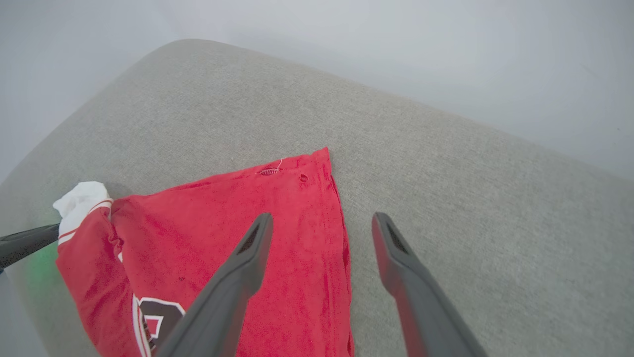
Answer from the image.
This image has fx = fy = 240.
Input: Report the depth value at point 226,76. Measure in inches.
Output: about 16.4 in
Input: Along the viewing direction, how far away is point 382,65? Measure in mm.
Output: about 466 mm
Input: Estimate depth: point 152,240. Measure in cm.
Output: about 24.8 cm
